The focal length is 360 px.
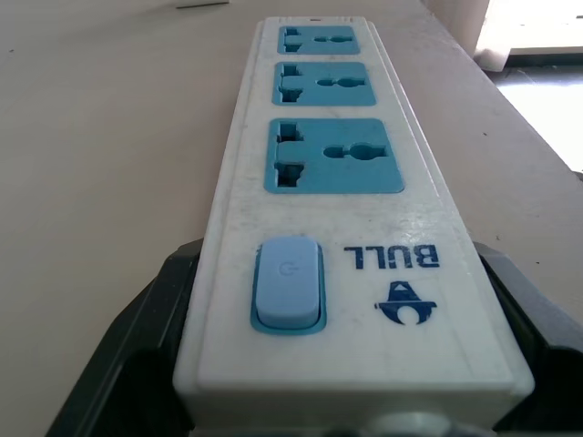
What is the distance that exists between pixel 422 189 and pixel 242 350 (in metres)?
0.053

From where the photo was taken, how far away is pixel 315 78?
0.123 metres

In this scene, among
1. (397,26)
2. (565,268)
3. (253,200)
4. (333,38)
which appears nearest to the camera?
(253,200)

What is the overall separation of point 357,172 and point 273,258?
0.034 m

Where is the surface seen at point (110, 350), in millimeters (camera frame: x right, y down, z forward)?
(-30, 22, 58)

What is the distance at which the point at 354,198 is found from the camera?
8.0 cm

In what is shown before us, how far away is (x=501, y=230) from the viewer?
12.2 cm

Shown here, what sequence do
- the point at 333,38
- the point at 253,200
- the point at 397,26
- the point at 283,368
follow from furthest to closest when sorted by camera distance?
the point at 397,26
the point at 333,38
the point at 253,200
the point at 283,368

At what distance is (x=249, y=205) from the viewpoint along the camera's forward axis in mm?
79

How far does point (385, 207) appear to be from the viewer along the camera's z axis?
0.078 metres

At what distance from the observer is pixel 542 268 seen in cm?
11.2

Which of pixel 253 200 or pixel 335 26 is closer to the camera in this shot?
pixel 253 200

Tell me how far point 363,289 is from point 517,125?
0.155 metres

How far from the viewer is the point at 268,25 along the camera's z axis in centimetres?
16.4

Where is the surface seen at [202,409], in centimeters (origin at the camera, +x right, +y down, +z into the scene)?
(-1.5, 3.1, 5.8)

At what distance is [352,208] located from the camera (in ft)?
0.256

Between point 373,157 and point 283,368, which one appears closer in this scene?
point 283,368

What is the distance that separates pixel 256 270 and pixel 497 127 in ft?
0.516

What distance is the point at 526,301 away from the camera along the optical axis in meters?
0.065

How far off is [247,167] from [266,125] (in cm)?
2.0

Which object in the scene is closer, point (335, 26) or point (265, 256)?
point (265, 256)

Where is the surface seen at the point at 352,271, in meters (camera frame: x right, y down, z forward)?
(0.011, 0.010, 0.066)
